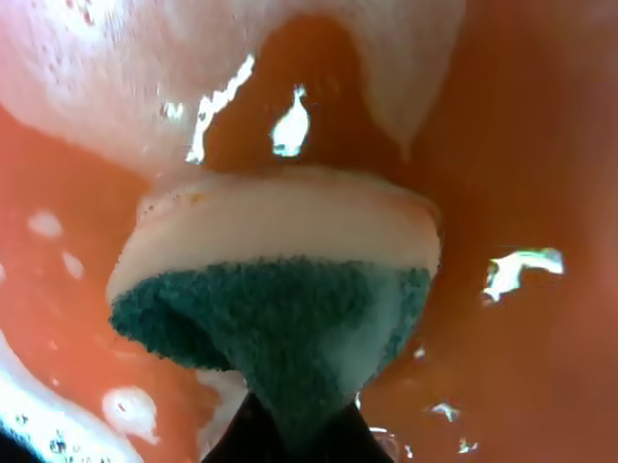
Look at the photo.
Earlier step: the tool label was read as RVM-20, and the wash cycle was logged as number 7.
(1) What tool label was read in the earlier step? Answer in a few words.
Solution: RVM-20
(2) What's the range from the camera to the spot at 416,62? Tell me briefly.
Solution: 6.5 centimeters.
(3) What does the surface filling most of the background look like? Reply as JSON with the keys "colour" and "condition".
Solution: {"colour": "orange", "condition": "wet and shiny, with white suds"}
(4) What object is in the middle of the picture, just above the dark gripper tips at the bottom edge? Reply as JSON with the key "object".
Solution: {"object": "sponge"}
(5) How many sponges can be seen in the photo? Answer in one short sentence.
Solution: There is one sponge.
